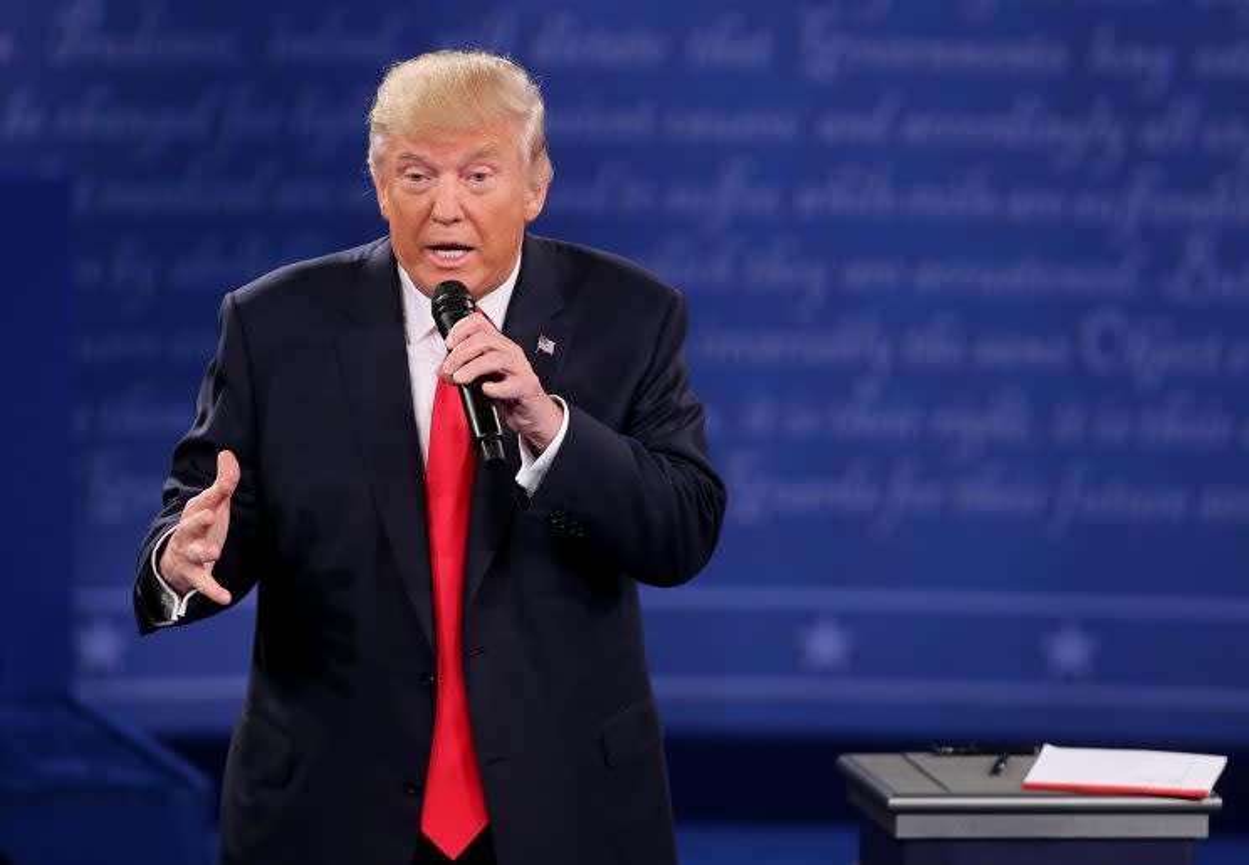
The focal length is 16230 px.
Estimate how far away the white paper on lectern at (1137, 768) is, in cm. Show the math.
Endpoints: (1030, 767), (1219, 777)
Actual size ≈ 24.5 cm
Size in the image = √((1219 - 1030)² + (777 - 767)²) = 189 px
Distance from the camera = focal length · actual size / size in the image = 16230 · 24.5 / 189 = 2103.9 cm
